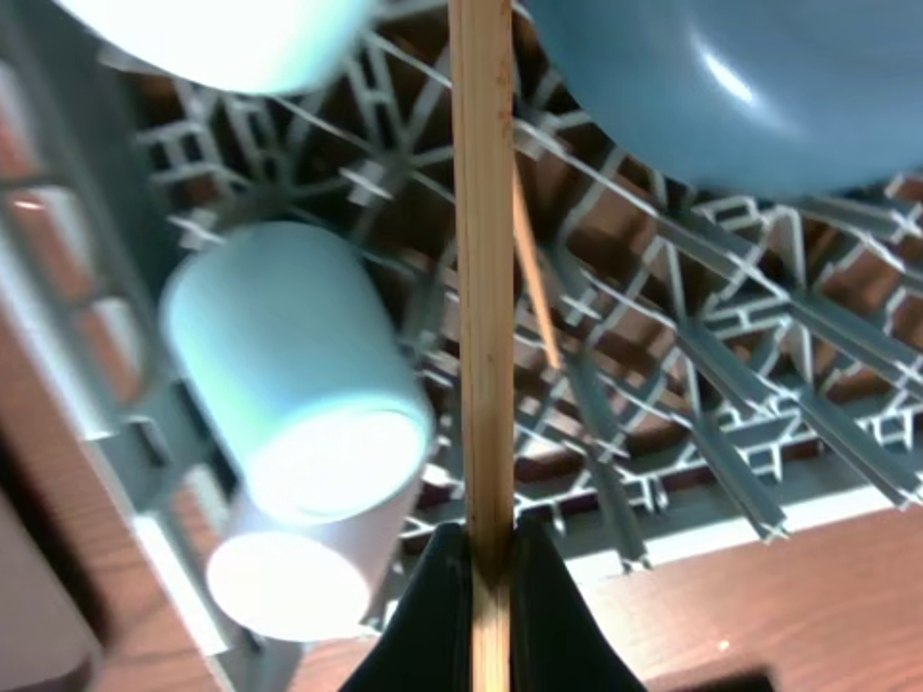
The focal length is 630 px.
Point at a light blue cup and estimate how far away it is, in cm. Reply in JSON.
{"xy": [299, 373], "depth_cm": 17.6}
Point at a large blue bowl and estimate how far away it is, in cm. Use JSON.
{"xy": [777, 98], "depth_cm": 16.9}
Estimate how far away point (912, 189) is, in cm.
27.2
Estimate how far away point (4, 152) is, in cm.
25.9
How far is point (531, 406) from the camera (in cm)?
30.7
